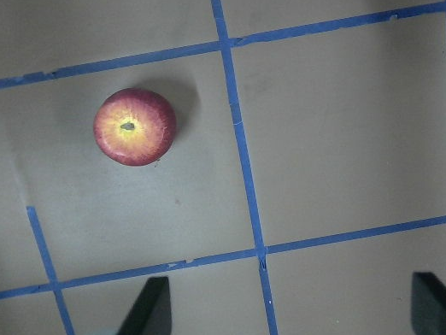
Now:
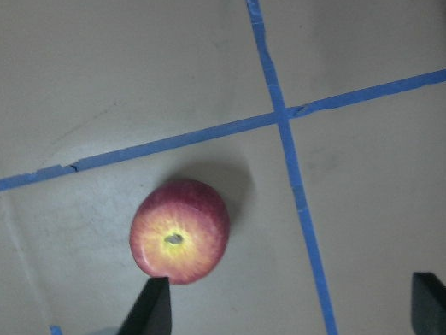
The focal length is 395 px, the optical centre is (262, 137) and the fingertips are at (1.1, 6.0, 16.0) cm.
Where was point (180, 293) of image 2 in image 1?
[135, 185]
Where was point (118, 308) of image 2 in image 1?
[83, 194]
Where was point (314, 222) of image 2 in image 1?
[246, 134]
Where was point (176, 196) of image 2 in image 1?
[132, 94]
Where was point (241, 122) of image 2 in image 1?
[192, 47]
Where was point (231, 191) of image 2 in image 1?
[181, 103]
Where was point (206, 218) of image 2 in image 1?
[154, 112]
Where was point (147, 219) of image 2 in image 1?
[108, 108]
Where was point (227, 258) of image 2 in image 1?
[175, 158]
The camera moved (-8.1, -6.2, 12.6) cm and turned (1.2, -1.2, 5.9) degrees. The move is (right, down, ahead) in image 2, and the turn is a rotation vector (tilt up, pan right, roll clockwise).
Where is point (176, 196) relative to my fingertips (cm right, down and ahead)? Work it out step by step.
Same point in image 1: (132, 94)
Lens distortion: small
Without the rotation = (132, 94) rotated by (-1.2, 1.2, -5.9) degrees = (138, 116)
Parallax in y = 116 - 196 = -80 px
Pixels from centre = 116 - 137 = -21 px
Depth = (focal length * move down - pixels from centre * move ahead) / parallax = (395 * (-6.2) - (-21) * 12.6) / (-80) = (-2449 - (-264.6)) / (-80) = -2184.4 / (-80) = 27.3 cm
Right of the camera = (x - centre x) * depth / focal length = (176 - 262) * 27.3 / 395 = -5.9 cm
Down from the camera = (y - centre y) * depth / focal length = (196 - 137) * 27.3 / 395 = 4.1 cm
From the fingertips = (right, down, depth) - fingertips = (-5.9, 4.1, 27.3) - (1.1, 6.0, 16.0) = (-7.0, -1.9, 11.3) cm
Is that point where the fingertips would close? no
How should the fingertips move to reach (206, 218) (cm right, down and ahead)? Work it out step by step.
Same point in image 1: (154, 112)
Lens distortion: small
Without the rotation = (154, 112) rotated by (-1.2, 1.2, -5.9) degrees = (161, 131)
Parallax in y = 131 - 218 = -87 px
Pixels from centre = 131 - 137 = -6 px
Depth = (focal length * move down - pixels from centre * move ahead) / parallax = (395 * (-6.2) - (-6) * 12.6) / (-87) = (-2449 - (-75.6)) / (-87) = -2373.4 / (-87) = 27.3 cm
Right of the camera = (x - centre x) * depth / focal length = (206 - 262) * 27.3 / 395 = -3.9 cm
Down from the camera = (y - centre y) * depth / focal length = (218 - 137) * 27.3 / 395 = 5.6 cm
From the fingertips = (right, down, depth) - fingertips = (-3.9, 5.6, 27.3) - (1.1, 6.0, 16.0) = (-5.0, -0.4, 11.3) cm
Is that point where the fingertips would close? no
